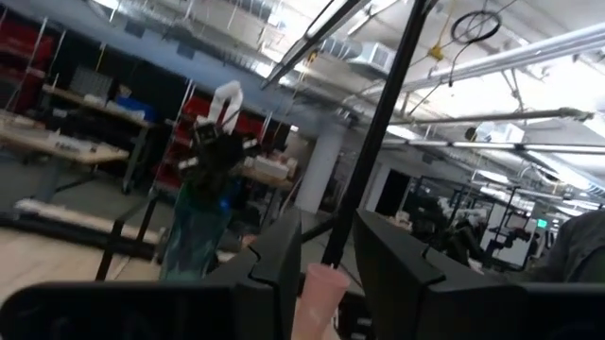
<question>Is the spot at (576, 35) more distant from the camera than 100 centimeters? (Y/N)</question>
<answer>Y</answer>
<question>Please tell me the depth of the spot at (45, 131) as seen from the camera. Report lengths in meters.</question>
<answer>It's roughly 1.982 meters from the lens.</answer>
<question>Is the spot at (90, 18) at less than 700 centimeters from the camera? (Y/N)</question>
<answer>Y</answer>
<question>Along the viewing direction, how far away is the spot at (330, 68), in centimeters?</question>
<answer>About 455.7 centimeters from the camera.</answer>
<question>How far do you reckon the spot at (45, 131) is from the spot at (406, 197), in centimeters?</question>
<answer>~455.9 centimeters</answer>
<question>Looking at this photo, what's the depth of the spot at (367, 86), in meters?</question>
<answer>I'd estimate 4.745 meters.</answer>
